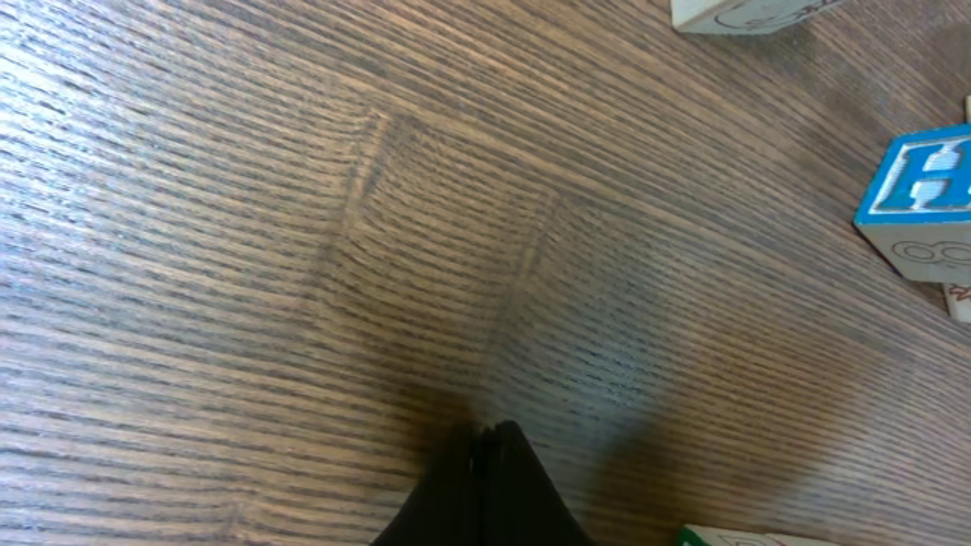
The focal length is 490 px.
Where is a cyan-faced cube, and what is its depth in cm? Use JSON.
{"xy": [915, 210], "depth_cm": 12.3}
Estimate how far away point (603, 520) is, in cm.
11.4
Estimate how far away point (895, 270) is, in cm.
14.4
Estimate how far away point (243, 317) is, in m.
0.084
